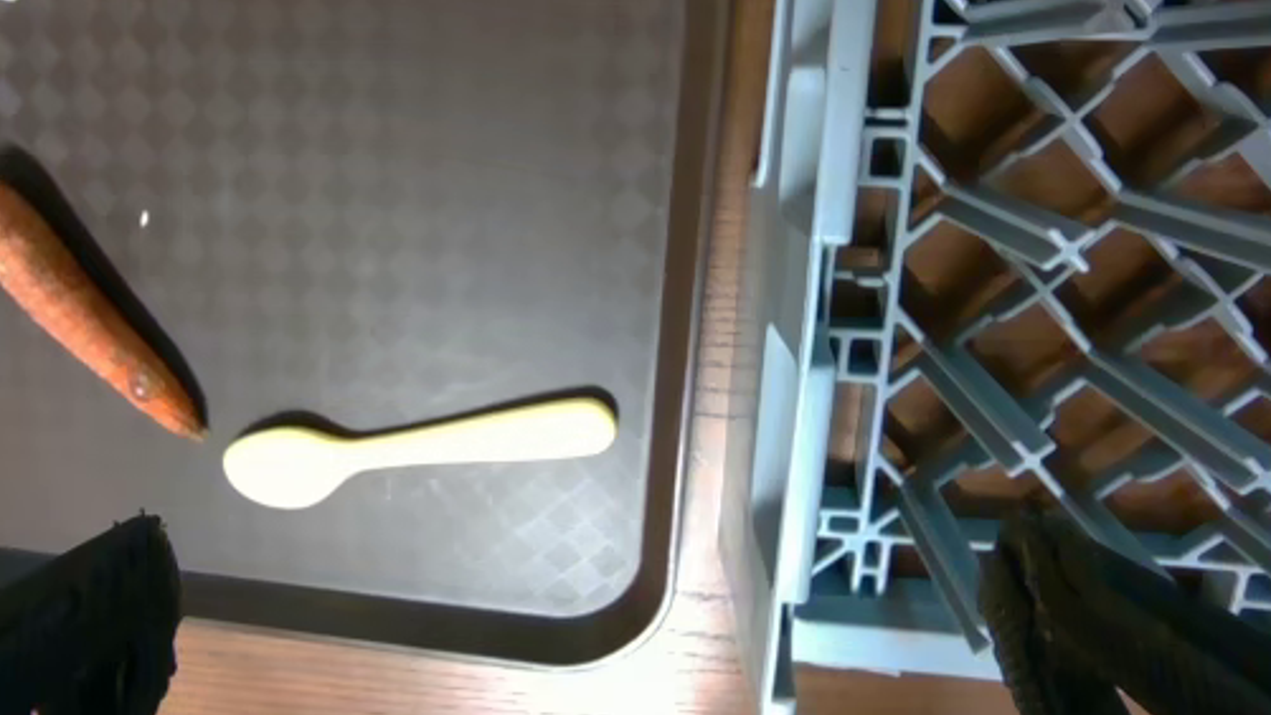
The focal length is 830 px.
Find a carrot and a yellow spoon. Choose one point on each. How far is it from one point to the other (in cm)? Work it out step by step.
Carrot: at (1, 231), depth: about 29.6 cm
Yellow spoon: at (287, 462), depth: about 32.5 cm
Offset across the image: about 13.1 cm
Depth offset = 32.5 - 29.6 = 2.9 cm
Total distance = sqrt(offset across the image^2 + depth offset^2) = sqrt(13.1^2 + 2.9^2) = 13.4 cm
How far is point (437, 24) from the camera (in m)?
0.282
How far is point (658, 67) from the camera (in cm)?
27.6
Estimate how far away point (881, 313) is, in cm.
27.5
